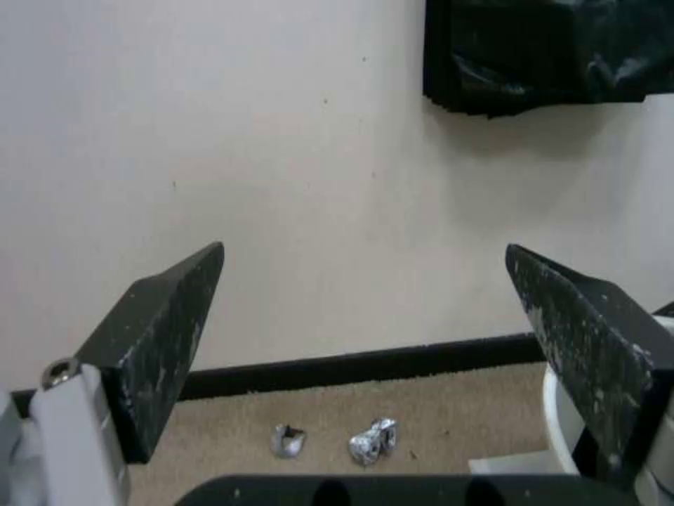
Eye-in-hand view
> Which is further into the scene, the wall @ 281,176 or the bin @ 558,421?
the wall
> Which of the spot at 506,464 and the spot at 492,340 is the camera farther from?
the spot at 492,340
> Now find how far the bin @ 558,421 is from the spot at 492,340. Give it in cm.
about 41.4 cm
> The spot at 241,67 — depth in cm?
about 52.1 cm
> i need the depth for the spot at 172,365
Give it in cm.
about 9.1 cm
